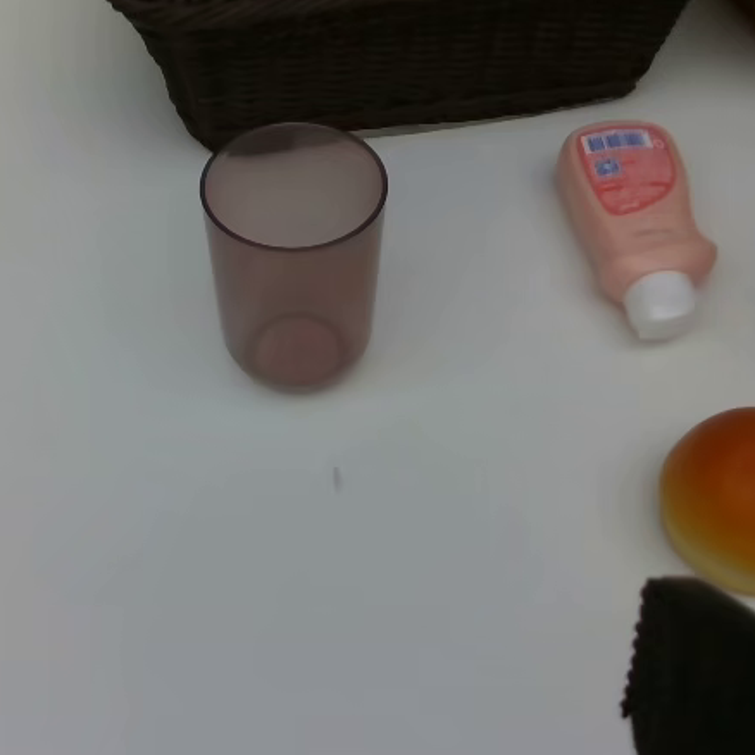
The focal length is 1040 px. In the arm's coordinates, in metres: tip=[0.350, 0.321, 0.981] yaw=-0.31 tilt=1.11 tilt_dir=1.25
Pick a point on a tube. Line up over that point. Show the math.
Tube: at (633, 228)
Going straight down, the gripper lands: below the picture
Error right in the picture ≈ 0.160 m
Error up in the picture ≈ 0.271 m
Picture right, in the arm's axes = (cos(yaw), sin(yaw)) = (cos(-0.31), sin(-0.31)) = (0.952, -0.305)
Picture up, in the arm's axes = (-sin(yaw), cos(yaw)) = (0.305, 0.952)
Move = error right * picture right + error up * picture up = 0.160 * (0.952, -0.305) + 0.271 * (0.305, 0.952) = (0.235, 0.209) m
Target = tip + move = (0.350, 0.321) + (0.235, 0.209) = (0.585, 0.530) m
Distance to move = sqrt(0.235^2 + 0.209^2) = 0.314 m
Already lined up (within 0.02 m)? 0.314 >= 0.02, so no
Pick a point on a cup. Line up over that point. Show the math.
Cup: at (292, 254)
Going straight down, the gripper lands: below the picture
Error right in the picture ≈ 0.012 m
Error up in the picture ≈ 0.201 m
Picture right, in the arm's axes = (cos(yaw), sin(yaw)) = (cos(-0.31), sin(-0.31)) = (0.952, -0.305)
Picture up, in the arm's axes = (-sin(yaw), cos(yaw)) = (0.305, 0.952)
Move = error right * picture right + error up * picture up = 0.012 * (0.952, -0.305) + 0.201 * (0.305, 0.952) = (0.073, 0.188) m
Target = tip + move = (0.350, 0.321) + (0.073, 0.188) = (0.423, 0.509) m
Distance to move = sqrt(0.073^2 + 0.188^2) = 0.202 m
Already lined up (within 0.02 m)? 0.202 >= 0.02, so no
